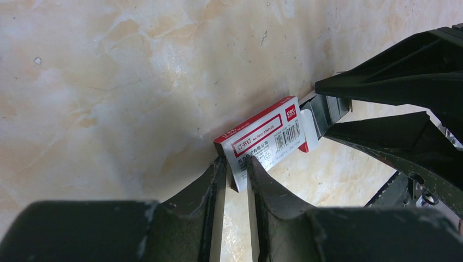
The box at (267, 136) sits 2.8 centimeters from the gripper's fingertips.
